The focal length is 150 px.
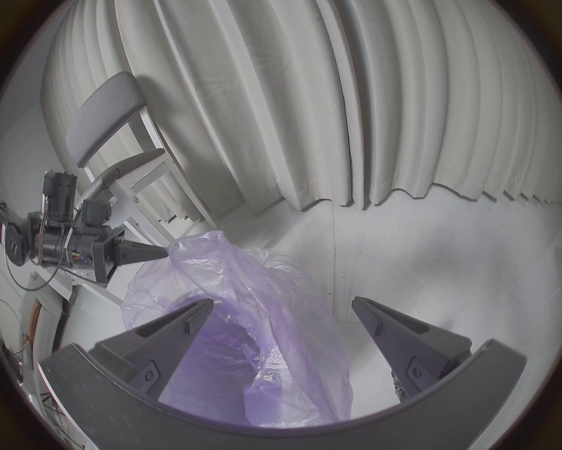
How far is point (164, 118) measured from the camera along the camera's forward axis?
1.343ft

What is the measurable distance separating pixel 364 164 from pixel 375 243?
0.777ft

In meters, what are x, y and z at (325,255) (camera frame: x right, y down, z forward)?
(0.137, 0.090, 0.444)

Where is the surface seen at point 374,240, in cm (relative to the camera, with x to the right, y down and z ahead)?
(29.2, 4.4, 42.2)

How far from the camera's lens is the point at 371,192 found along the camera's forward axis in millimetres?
469

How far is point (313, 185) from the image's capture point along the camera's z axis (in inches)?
21.89

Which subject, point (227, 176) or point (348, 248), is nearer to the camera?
point (348, 248)

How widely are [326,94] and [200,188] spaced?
0.611 meters

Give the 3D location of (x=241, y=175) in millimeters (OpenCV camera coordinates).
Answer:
(-150, -193, 550)

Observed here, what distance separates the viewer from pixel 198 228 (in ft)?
2.506

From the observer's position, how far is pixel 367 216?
19.49 inches

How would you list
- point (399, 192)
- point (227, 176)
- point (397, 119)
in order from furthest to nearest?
point (227, 176)
point (399, 192)
point (397, 119)

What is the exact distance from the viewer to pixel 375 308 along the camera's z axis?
0.069 meters

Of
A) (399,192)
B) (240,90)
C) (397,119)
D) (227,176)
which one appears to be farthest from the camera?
(227,176)

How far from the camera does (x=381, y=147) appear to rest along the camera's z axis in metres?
0.356

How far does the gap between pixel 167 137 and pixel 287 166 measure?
48.9 centimetres

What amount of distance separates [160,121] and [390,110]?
2.532 ft

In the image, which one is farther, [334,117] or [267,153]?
[267,153]

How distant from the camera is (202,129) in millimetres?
509

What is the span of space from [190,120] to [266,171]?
378mm

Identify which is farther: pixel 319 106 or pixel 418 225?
pixel 418 225

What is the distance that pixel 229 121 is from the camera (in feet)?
1.401

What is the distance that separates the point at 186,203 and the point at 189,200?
2.8 centimetres
